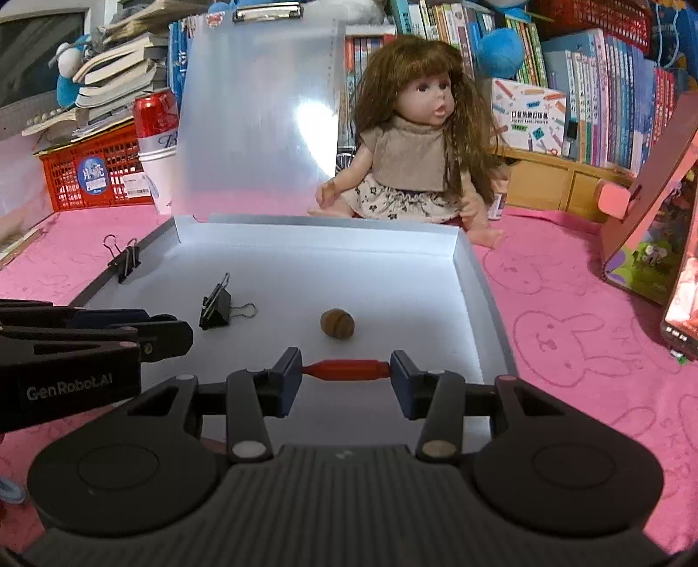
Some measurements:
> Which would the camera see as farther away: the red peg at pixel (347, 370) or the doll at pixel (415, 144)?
I'd go with the doll.
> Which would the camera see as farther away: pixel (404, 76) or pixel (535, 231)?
I'd go with pixel (535, 231).
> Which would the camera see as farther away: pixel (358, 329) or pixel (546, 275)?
I'd go with pixel (546, 275).
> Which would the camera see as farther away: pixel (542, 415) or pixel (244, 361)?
I'd go with pixel (244, 361).
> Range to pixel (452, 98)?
Depth: 297 millimeters.
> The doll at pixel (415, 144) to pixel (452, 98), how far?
The distance is about 68 millimeters.
